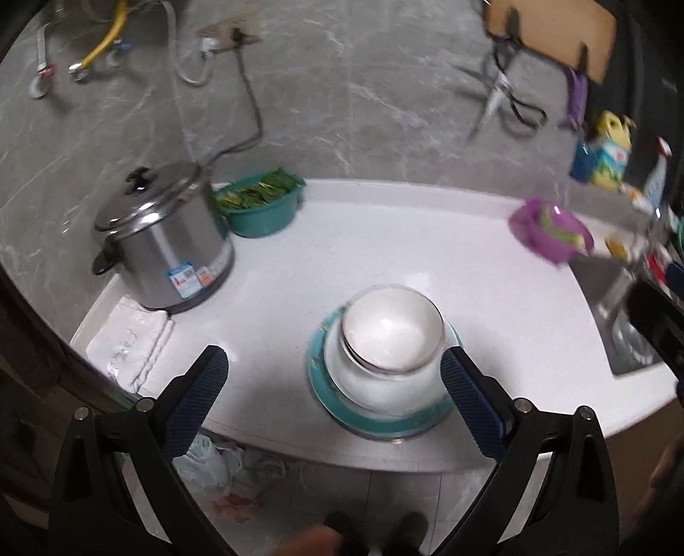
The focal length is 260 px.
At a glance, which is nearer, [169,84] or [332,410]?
[332,410]

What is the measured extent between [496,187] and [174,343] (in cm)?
79.7

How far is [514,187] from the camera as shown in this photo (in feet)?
1.77

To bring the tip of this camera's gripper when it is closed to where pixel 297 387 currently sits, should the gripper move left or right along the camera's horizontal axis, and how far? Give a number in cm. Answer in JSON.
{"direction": "left", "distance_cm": 4.9}

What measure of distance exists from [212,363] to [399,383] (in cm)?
21.7

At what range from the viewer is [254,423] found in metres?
0.30

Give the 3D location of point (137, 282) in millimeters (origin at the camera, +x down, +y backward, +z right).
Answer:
(13, -356, -334)

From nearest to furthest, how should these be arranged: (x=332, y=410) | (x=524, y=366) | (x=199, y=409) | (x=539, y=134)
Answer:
(x=199, y=409), (x=332, y=410), (x=524, y=366), (x=539, y=134)

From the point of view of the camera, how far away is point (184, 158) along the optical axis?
61.6 centimetres

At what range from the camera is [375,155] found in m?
0.58

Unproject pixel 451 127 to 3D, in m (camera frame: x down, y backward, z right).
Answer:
(-0.334, -0.486, 0.268)

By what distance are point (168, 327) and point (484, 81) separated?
0.81 meters

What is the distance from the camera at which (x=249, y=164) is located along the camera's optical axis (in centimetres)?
64.3

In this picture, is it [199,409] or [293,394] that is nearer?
[199,409]

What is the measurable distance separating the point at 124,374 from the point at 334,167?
0.64 metres

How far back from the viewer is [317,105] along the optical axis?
1.669 feet

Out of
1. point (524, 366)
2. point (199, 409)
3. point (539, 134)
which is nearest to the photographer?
point (199, 409)

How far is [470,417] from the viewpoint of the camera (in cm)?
7.6

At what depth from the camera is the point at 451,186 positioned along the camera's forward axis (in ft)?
1.93

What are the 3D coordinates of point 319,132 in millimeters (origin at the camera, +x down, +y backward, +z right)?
(-337, -558, -34)

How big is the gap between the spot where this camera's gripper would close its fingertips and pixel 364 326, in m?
0.19

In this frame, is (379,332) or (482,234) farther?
(482,234)

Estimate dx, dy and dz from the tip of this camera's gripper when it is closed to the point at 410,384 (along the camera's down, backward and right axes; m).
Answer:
(0.083, -0.127, 0.082)

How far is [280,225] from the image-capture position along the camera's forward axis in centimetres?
58.5

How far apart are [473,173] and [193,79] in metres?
0.76

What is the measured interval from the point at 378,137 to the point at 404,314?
16.88 inches

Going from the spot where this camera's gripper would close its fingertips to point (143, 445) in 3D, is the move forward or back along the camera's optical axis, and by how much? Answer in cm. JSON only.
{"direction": "back", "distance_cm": 8.6}
